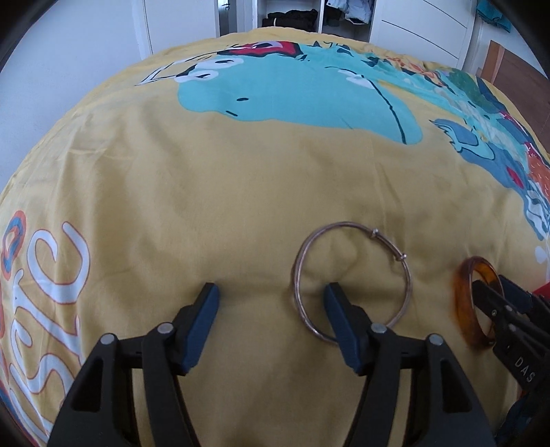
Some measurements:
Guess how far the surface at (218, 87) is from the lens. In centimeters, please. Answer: Around 21.1 cm.
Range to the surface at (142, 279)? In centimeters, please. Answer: Roughly 9.7 cm from the viewpoint.
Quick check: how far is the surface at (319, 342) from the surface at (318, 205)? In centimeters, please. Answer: ~7.6 cm
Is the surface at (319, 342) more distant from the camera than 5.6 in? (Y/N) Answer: N
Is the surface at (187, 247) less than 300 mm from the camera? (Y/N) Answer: Y
